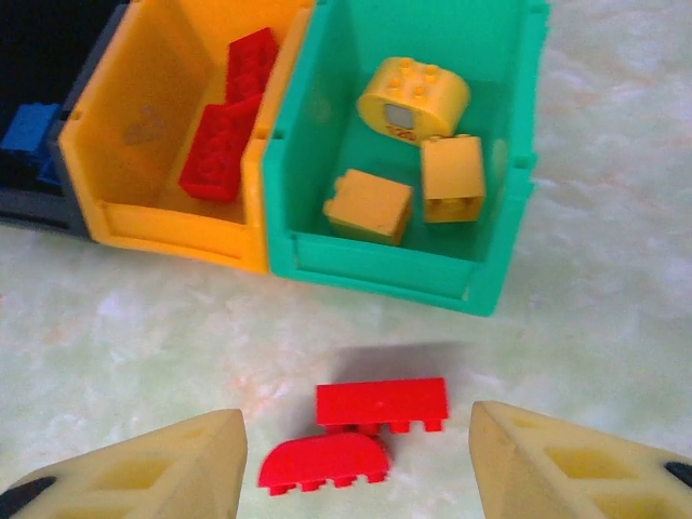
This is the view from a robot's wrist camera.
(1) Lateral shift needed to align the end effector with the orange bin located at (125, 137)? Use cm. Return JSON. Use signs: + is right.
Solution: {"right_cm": -14.1}
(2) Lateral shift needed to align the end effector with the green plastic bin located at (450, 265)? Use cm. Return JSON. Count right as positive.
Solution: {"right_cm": 4.7}
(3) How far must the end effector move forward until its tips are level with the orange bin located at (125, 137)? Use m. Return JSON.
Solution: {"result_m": 0.199}
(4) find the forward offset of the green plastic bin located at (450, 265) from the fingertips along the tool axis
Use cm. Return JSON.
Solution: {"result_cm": 11.5}
